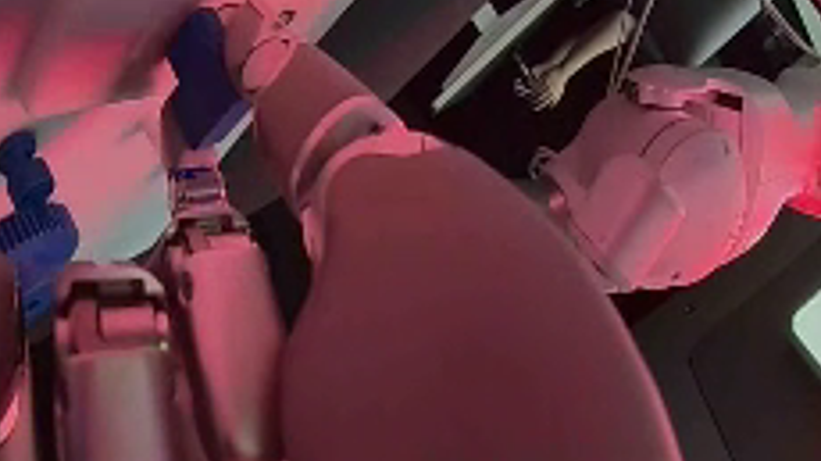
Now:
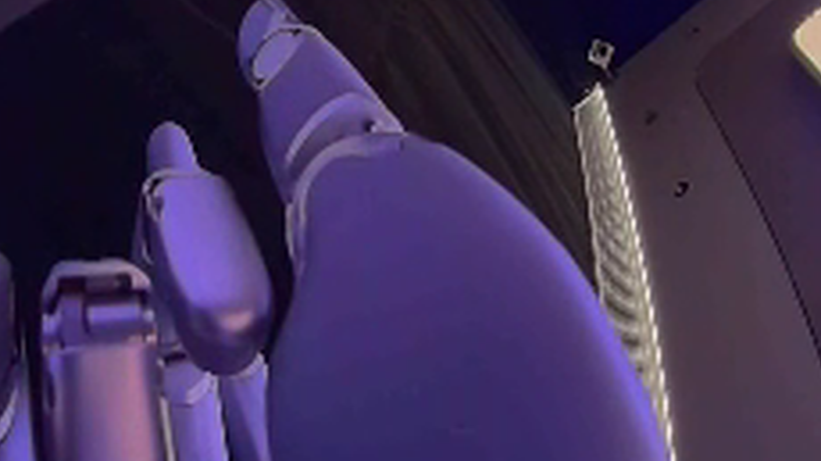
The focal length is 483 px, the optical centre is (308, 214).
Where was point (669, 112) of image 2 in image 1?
[661, 396]
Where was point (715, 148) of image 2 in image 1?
[707, 438]
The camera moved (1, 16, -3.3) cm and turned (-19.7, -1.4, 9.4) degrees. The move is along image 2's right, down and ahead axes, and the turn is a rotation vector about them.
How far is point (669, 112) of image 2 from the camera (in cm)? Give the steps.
Same point in image 1: (661, 396)
Lens distortion: too large to triangulate
Depth ~ 213.2 cm
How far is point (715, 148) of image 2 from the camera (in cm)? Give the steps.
Same point in image 1: (707, 438)
Lens distortion: too large to triangulate
Depth ~ 173.6 cm
